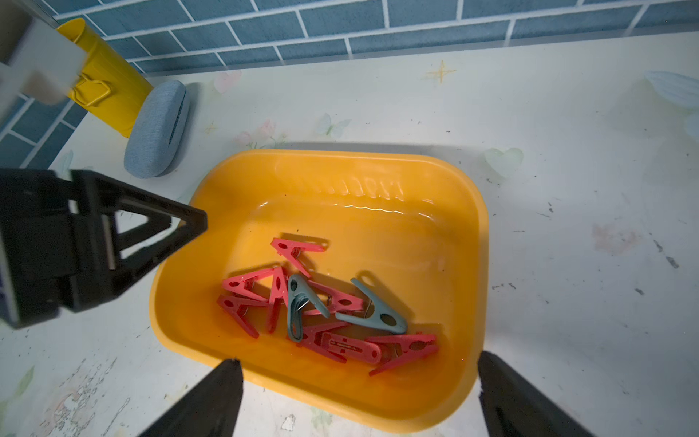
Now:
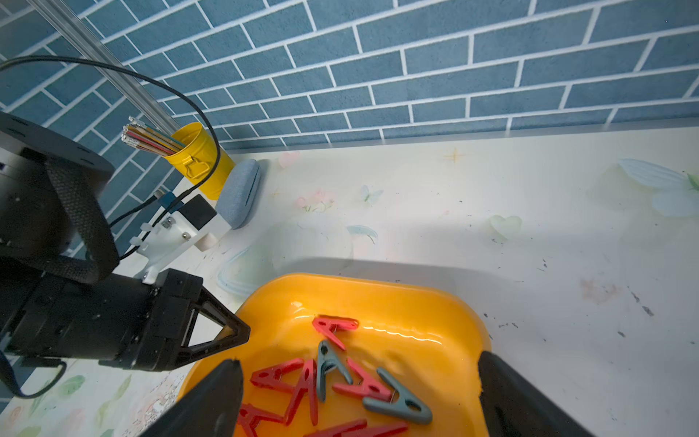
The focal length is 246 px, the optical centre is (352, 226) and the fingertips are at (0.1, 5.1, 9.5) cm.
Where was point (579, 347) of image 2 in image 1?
[588, 309]
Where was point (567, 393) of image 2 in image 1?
[572, 365]
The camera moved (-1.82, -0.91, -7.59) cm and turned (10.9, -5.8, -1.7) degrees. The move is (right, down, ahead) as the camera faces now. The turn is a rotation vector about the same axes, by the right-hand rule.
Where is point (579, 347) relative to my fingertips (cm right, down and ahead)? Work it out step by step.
In image 1: (588, 309)
Lens distortion: small
With the camera's turn undone = (588, 309) rotated by (-10.9, 5.8, 1.7) degrees = (666, 389)
Shift in x = 666 − 579 = 87 px
Pixels from centre = 666 − 352 = 314 px
Depth = (focal length × move right − pixels from centre × move ahead) ÷ shift = (246 × (-1.82) − 314 × (-7.59)) ÷ 87 = (-447.72 − (-2383.26)) ÷ 87 = 1935.54 ÷ 87 = 22.2 cm
Right of the camera ≈ 20.6 cm
Down from the camera ≈ 10.2 cm
Offset = (right, down, depth) − fingertips = (20.6, 10.2, 22.2) − (0.1, 5.1, 9.5) = (20.5, 5.1, 12.7) cm
Between the fingers? no
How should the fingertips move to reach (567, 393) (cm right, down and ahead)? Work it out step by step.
In image 1: (572, 365)
Lens distortion: small
With the camera's turn undone = (572, 365) rotated by (-10.9, 5.8, 1.7) degrees = (657, 467)
Shift in x = 657 − 567 = 90 px
Pixels from centre = 657 − 352 = 305 px
Depth = (focal length × move right − pixels from centre × move ahead) ÷ shift = (246 × (-1.82) − 305 × (-7.59)) ÷ 90 = (-447.72 − (-2314.95)) ÷ 90 = 1867.23 ÷ 90 = 20.7 cm
Right of the camera ≈ 18.2 cm
Down from the camera ≈ 13.2 cm
Offset = (right, down, depth) − fingertips = (18.2, 13.2, 20.7) − (0.1, 5.1, 9.5) = (18.1, 8.1, 11.2) cm
Between the fingers? no
